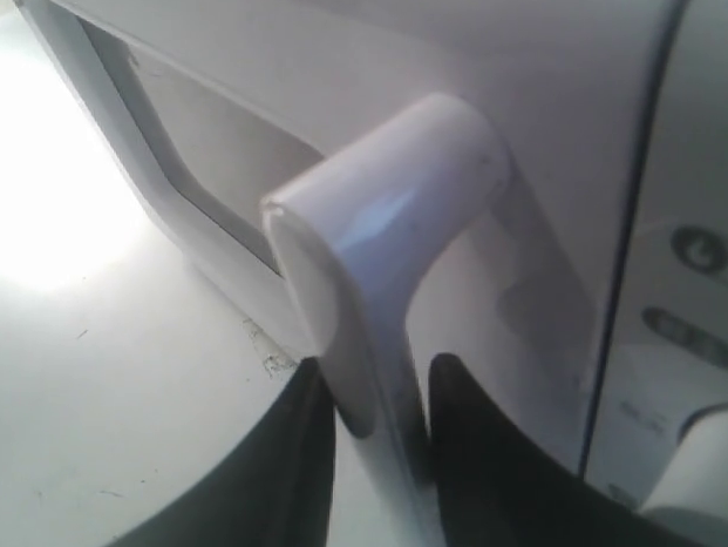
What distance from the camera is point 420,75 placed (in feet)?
0.320

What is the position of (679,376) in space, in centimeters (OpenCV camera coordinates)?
(5.1, 1.6, 9.4)

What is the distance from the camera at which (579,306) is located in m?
0.103

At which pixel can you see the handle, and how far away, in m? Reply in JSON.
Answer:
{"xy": [380, 228], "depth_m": 0.082}

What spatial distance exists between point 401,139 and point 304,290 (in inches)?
1.09

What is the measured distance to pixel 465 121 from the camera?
0.091 meters

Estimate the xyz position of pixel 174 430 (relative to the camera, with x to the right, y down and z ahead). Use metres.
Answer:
(-0.097, 0.080, 0.302)

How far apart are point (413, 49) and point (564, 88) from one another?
28 mm

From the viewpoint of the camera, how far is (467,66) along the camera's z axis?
0.290 feet

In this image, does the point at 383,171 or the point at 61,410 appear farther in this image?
the point at 61,410

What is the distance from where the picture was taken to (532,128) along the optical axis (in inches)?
3.38

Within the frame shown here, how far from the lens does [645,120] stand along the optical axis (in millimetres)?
72

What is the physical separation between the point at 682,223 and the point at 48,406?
1.116 ft

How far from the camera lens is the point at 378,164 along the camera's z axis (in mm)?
86

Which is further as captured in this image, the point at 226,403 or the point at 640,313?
the point at 226,403

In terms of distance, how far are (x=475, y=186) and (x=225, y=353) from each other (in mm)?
265

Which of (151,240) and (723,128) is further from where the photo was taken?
(151,240)

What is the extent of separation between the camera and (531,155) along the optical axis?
3.51 inches
